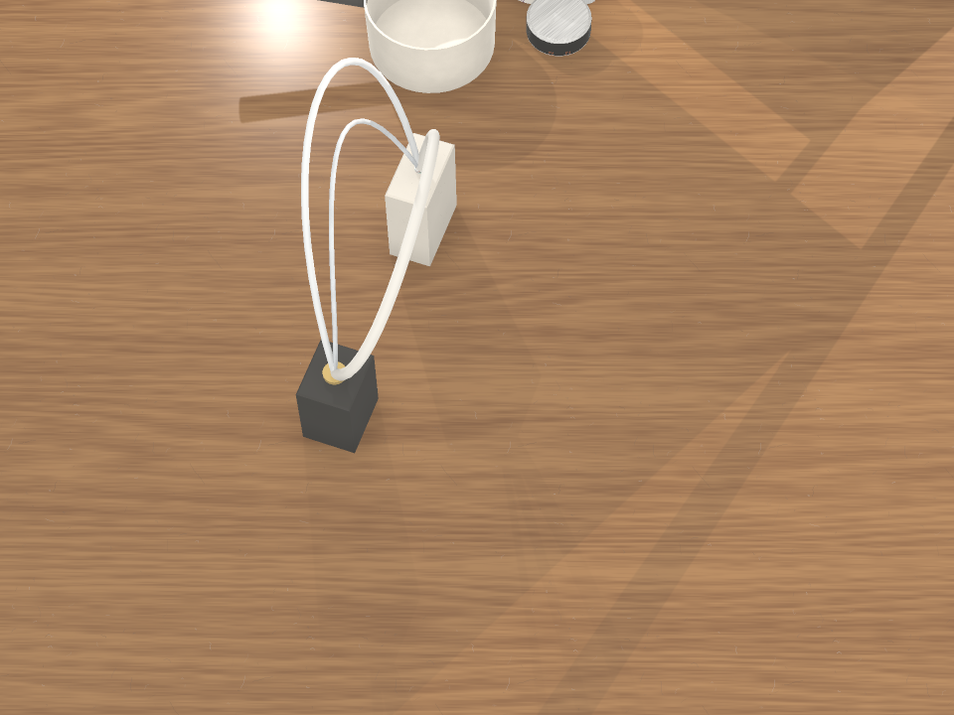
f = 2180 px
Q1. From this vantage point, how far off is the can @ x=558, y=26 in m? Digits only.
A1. 2.83

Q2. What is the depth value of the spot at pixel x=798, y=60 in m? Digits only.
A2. 2.85

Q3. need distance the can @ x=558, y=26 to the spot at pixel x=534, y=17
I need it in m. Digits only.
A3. 0.04

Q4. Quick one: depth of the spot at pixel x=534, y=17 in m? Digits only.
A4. 2.84

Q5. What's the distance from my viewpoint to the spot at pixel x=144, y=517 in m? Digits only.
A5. 2.53

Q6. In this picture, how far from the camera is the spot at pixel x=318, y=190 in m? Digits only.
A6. 2.75

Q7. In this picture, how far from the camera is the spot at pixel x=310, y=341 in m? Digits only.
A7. 2.65

